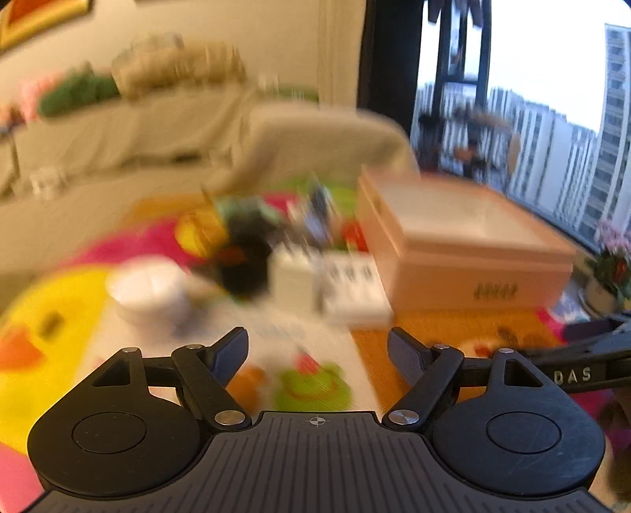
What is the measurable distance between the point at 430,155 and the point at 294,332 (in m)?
2.932

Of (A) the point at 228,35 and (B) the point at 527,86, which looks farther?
(B) the point at 527,86

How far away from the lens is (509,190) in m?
2.028

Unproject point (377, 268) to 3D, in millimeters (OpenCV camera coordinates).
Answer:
(54, 7, 262)

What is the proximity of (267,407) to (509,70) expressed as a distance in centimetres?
301.3

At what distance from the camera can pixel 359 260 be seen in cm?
27.1

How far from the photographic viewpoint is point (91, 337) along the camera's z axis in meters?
0.169

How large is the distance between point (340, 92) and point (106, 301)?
0.819 metres

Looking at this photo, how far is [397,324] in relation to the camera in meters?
0.222

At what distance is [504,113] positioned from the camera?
203.6 cm

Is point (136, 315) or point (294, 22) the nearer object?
point (136, 315)

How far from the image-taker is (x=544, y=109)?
1.656 meters

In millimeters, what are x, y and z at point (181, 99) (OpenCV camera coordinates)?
(-473, -560, 847)

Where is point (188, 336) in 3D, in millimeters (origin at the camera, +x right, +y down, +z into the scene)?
(-90, 53, 189)

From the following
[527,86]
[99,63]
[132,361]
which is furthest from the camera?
[527,86]

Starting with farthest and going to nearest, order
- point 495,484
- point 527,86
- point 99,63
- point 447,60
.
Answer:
point 447,60, point 527,86, point 99,63, point 495,484

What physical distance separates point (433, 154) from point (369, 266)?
283.5cm

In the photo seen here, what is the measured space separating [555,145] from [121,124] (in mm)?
2791

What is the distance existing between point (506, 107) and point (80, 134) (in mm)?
3005

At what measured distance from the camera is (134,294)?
0.165m

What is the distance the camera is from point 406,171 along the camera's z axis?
489 mm

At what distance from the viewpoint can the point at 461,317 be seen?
0.758ft

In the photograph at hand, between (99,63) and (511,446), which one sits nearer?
(511,446)
